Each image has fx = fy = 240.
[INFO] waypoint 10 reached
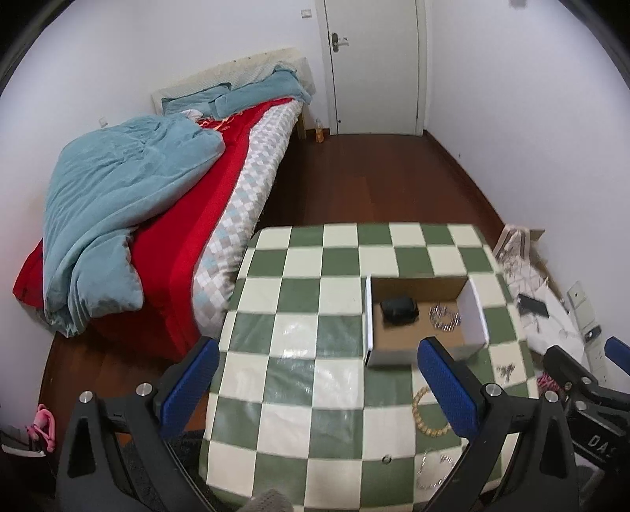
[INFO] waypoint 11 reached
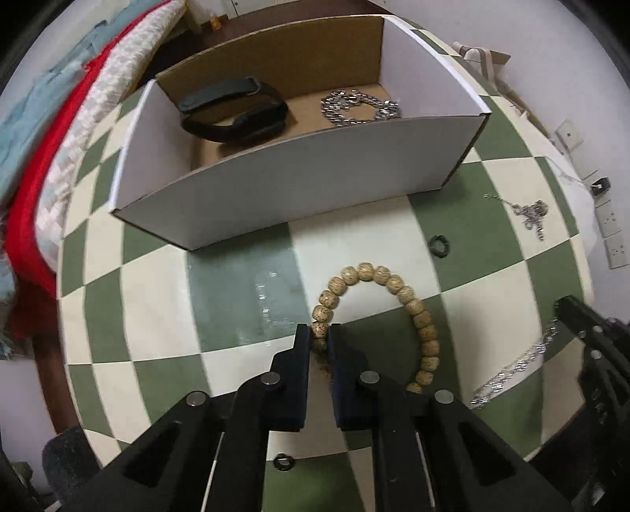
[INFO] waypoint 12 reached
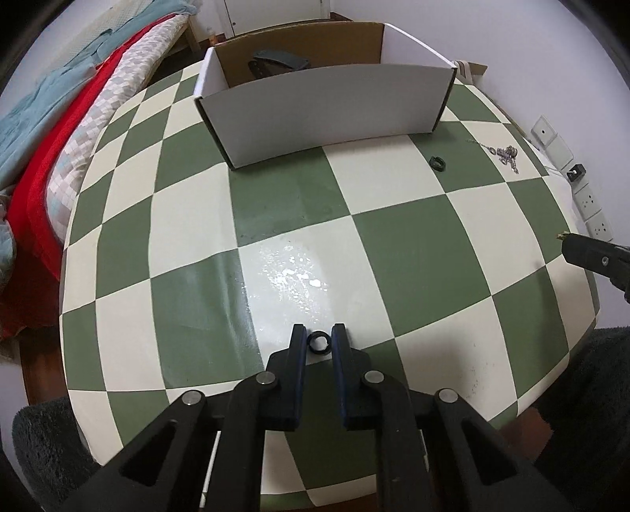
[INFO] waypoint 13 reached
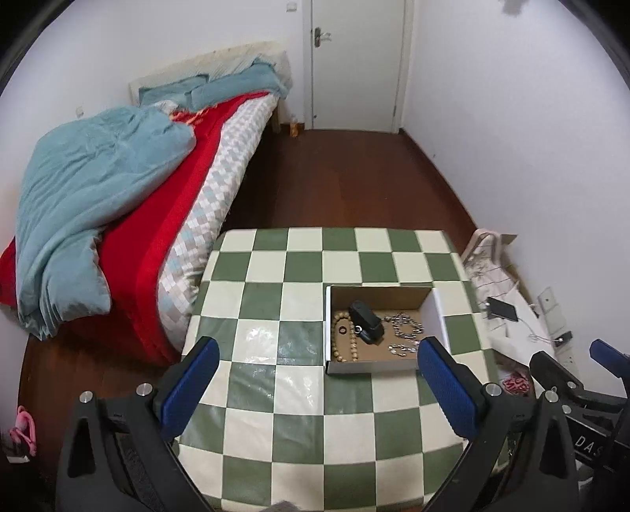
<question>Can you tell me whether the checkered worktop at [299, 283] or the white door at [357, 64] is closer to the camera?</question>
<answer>checkered worktop</answer>
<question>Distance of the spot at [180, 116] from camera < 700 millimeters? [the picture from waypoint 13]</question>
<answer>no</answer>
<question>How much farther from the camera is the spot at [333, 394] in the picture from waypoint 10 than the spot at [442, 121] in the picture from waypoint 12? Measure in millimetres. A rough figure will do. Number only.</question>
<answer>140</answer>
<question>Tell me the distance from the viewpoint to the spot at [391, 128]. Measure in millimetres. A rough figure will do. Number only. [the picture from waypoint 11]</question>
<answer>77</answer>
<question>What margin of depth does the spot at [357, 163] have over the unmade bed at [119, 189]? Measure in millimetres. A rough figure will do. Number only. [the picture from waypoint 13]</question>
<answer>1131</answer>
